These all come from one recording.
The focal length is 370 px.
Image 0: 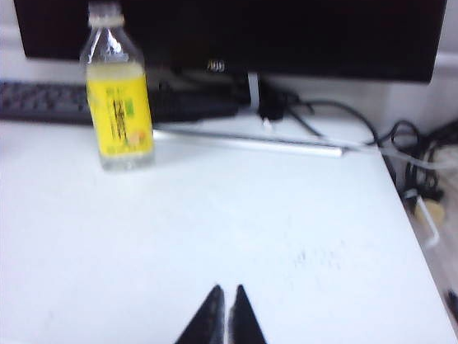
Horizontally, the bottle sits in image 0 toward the left.
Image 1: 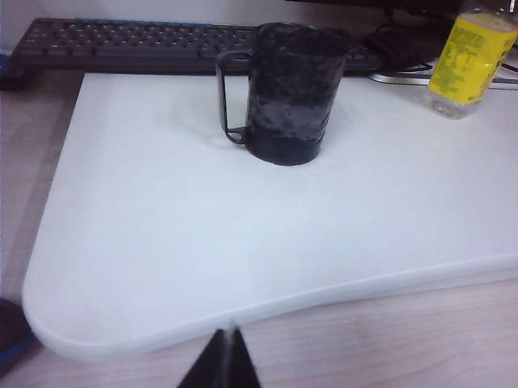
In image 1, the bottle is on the right.
